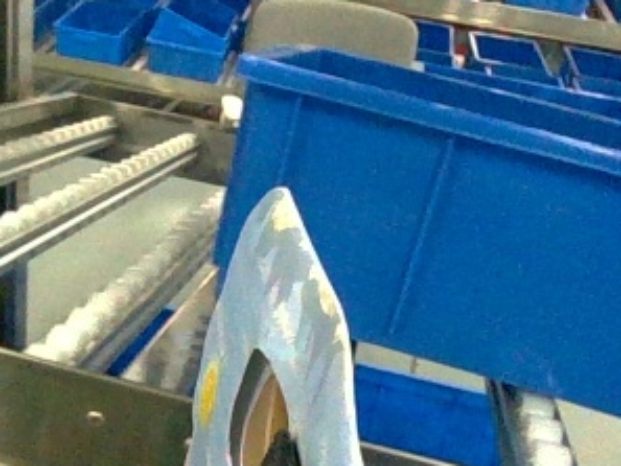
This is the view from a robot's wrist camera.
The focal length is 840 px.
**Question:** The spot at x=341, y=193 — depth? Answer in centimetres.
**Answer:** Approx. 58.0 cm.

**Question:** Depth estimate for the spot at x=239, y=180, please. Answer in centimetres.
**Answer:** Approx. 59.2 cm.

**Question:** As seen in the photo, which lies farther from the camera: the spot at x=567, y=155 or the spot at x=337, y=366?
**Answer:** The spot at x=567, y=155.

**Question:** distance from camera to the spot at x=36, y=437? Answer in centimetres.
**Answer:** Approx. 49.0 cm.

